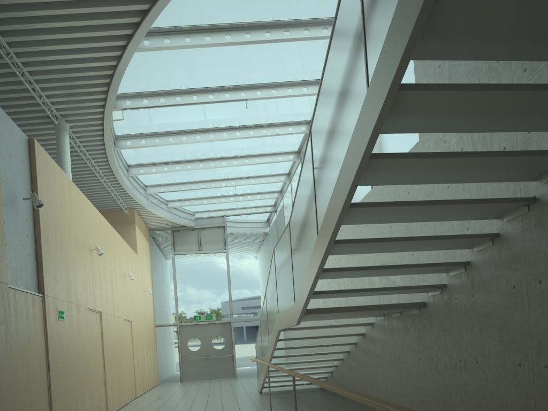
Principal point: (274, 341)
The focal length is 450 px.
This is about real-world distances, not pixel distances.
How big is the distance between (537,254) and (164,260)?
1467cm

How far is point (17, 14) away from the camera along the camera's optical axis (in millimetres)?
5271

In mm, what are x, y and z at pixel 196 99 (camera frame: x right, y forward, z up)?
(-1481, 8707, 4641)

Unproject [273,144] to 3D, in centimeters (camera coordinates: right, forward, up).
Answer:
(-1, 1143, 495)

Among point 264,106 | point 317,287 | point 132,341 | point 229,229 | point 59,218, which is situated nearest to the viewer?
point 59,218

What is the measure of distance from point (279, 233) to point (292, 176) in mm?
3385

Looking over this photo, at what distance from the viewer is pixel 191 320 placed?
1677cm

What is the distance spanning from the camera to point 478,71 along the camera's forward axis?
13.4 feet

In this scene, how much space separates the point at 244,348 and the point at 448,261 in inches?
494

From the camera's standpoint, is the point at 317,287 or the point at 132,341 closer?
the point at 317,287

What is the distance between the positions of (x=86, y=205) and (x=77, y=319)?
2.36m

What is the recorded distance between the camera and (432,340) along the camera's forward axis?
17.5 ft

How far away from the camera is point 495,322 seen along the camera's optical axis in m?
4.11

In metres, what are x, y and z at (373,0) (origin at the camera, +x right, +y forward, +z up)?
(0.53, 2.44, 1.83)

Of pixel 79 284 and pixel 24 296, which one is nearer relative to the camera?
pixel 24 296

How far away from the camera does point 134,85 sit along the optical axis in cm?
794

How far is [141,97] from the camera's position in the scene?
829 cm

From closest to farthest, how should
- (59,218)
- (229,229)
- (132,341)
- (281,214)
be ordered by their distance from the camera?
(59,218)
(132,341)
(281,214)
(229,229)

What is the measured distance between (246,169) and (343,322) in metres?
6.39

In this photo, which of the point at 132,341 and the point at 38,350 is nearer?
the point at 38,350

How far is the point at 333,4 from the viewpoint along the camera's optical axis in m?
6.59

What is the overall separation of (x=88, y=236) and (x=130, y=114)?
2.69 meters

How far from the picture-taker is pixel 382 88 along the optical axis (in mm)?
2350
